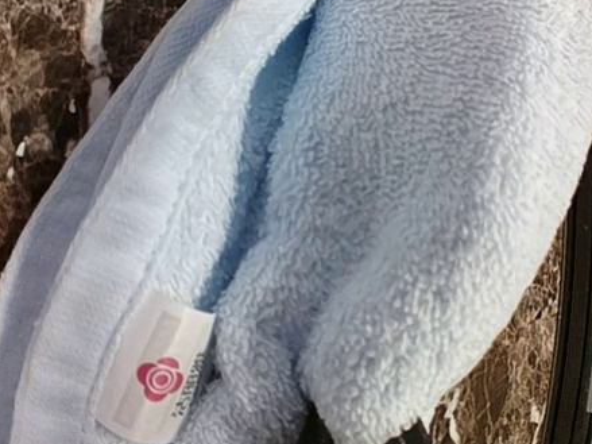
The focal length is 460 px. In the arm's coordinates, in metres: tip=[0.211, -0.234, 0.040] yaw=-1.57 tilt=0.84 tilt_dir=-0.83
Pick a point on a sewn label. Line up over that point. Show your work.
Sewn label: pixel (155, 370)
Where the gripper would land: (288, 383)
Error right in the image ≈ -0.042 m
Error up in the image ≈ 0.016 m
Image right, in the arm's axes = (cos(yaw), sin(yaw)) = (cos(-1.57), sin(-1.57)) = (0.001, -1.000)
Image up, in the arm's axes = (-sin(yaw), cos(yaw)) = (1.000, 0.001)
Move = error right · image right + error up · image up = -0.042 · (0.001, -1.000) + 0.016 · (1.000, 0.001) = (0.016, 0.042) m
Target = tip + move = (0.211, -0.234) + (0.016, 0.042) = (0.227, -0.192) m
Length of the move = √(0.016² + 0.042²) = 0.045 m
Lined up before the move (within 0.02 m)? 0.045 ≥ 0.02, so no
